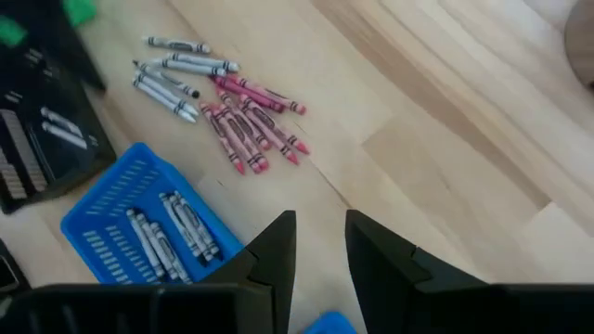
Query: Hey, is the magenta crayon at <254, 154> more than 400 mm away from the gripper's fingertips if you measure in a straight line?
A. No
B. Yes
Result: A. No
Query: is the stray pink crayon at <251, 129> too far away for the fingertips if they can only reach 400 mm?
A. Yes
B. No
Result: B. No
